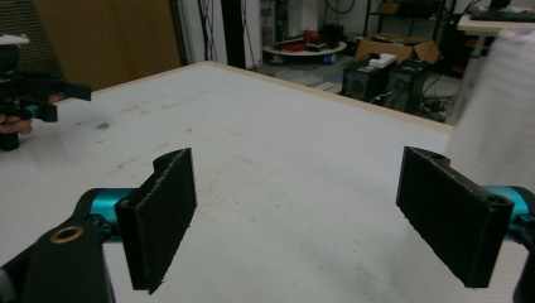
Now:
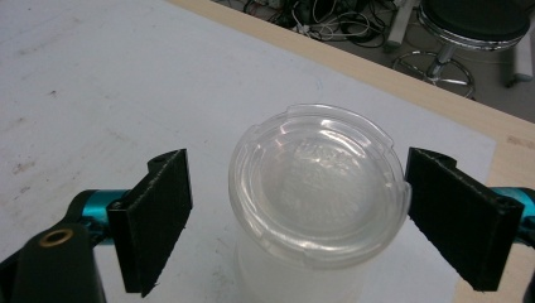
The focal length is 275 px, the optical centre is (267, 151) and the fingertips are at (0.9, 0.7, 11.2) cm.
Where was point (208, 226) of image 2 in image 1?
[341, 230]
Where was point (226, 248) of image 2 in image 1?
[364, 248]
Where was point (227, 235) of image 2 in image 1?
[363, 238]
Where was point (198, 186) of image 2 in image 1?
[324, 199]
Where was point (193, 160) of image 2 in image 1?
[315, 180]
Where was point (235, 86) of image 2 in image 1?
[341, 133]
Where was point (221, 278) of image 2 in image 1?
[365, 273]
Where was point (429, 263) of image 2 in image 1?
out of view
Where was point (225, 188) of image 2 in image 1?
[351, 201]
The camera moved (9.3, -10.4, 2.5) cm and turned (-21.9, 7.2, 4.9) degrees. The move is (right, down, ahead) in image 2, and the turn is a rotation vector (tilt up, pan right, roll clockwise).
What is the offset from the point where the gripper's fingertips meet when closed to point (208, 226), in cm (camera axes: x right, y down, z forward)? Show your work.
Match in image 1: (341, 230)
Lens distortion: small
Corrected for the turn = (341, 230) rotated by (21.9, -7.2, -4.9) degrees = (305, 117)
Disparity in y = 117 - 226 = -109 px
Pixels from centre = 117 - 151 = -34 px
Depth = (focal length × move down - pixels from centre × move ahead) / disparity = (275 × (-10.4) - (-34) × 2.5) / (-109) = (-2860 - (-85)) / (-109) = -2775 / (-109) = 25.5 cm
Right of the camera = (x - centre x) × depth / focal length = (208 - 267) × 25.5 / 275 = -5.5 cm
Down from the camera = (y - centre y) × depth / focal length = (226 - 151) × 25.5 / 275 = 7.0 cm
Offset = (right, down, depth) - fingertips = (-5.5, 7.0, 25.5) - (0.9, 0.7, 11.2) = (-6.4, 6.3, 14.3) cm
Between the fingers? no
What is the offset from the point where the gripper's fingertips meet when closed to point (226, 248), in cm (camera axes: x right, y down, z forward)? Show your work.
Match in image 1: (364, 248)
Lens distortion: small
Corrected for the turn = (364, 248) rotated by (21.9, -7.2, -4.9) degrees = (325, 131)
Disparity in y = 131 - 248 = -117 px
Pixels from centre = 131 - 151 = -20 px
Depth = (focal length × move down - pixels from centre × move ahead) / disparity = (275 × (-10.4) - (-20) × 2.5) / (-117) = (-2860 - (-50)) / (-117) = -2810 / (-117) = 24.0 cm
Right of the camera = (x - centre x) × depth / focal length = (226 - 267) × 24.0 / 275 = -3.6 cm
Down from the camera = (y - centre y) × depth / focal length = (248 - 151) × 24.0 / 275 = 8.5 cm
Offset = (right, down, depth) - fingertips = (-3.6, 8.5, 24.0) - (0.9, 0.7, 11.2) = (-4.5, 7.8, 12.8) cm
Between the fingers? no
